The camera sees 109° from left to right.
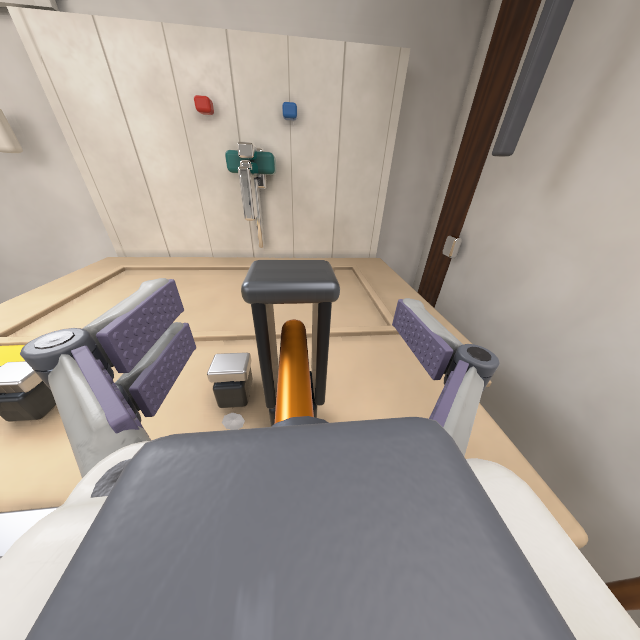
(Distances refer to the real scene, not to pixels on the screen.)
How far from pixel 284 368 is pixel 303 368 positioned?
0.019 meters

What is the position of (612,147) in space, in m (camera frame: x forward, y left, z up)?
(0.585, -0.758, 0.447)

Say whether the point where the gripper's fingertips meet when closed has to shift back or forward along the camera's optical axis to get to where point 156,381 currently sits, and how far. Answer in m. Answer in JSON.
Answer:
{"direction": "back", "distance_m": 0.033}

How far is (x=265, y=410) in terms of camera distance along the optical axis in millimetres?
428

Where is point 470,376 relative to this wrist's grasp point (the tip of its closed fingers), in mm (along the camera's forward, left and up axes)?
(-50, -69, -24)

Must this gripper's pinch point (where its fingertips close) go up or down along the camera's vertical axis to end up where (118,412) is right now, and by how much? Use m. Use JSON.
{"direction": "down", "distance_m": 0.024}

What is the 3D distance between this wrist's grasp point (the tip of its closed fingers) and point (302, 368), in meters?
0.114

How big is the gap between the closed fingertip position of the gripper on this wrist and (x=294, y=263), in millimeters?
150

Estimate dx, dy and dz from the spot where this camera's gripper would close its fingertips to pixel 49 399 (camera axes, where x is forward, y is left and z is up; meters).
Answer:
(0.275, 0.473, -0.147)

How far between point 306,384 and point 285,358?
41mm

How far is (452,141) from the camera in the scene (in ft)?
3.827

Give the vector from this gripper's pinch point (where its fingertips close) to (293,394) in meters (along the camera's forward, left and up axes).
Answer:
(0.070, 0.010, -0.070)

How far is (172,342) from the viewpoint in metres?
0.112

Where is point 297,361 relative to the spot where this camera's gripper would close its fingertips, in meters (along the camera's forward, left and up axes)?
(0.107, 0.010, -0.047)

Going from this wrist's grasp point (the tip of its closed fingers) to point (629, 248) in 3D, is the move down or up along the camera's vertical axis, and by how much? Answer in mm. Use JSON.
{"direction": "up", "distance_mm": 174}

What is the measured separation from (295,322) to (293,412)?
0.450 feet

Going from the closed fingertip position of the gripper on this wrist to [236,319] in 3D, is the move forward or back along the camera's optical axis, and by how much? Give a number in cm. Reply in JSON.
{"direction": "forward", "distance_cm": 56.1}

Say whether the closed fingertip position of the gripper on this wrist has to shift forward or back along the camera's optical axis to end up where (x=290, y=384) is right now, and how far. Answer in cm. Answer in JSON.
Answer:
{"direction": "forward", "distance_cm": 8.0}

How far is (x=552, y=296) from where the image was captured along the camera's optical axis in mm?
731

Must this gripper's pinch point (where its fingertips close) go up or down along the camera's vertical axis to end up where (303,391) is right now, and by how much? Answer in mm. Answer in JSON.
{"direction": "down", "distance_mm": 69}
